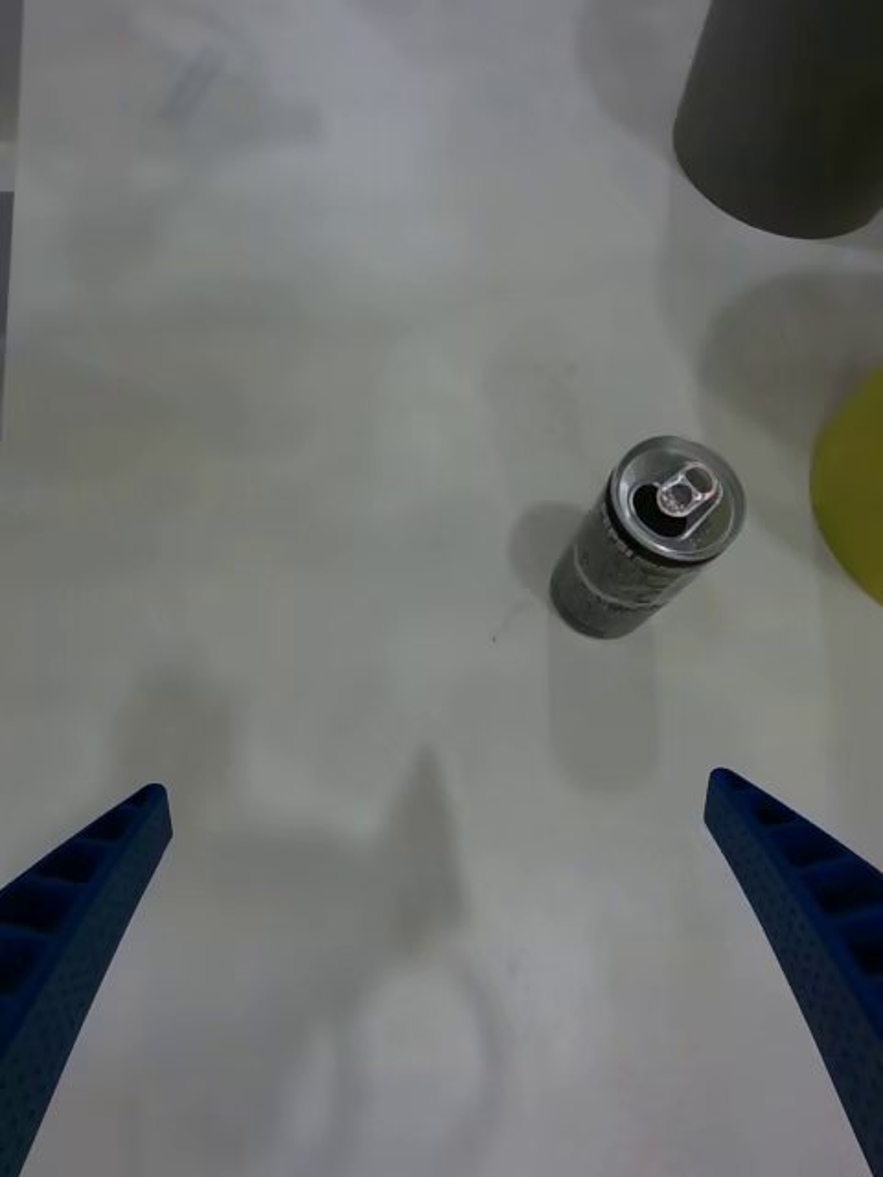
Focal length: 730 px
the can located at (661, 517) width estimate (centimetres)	5
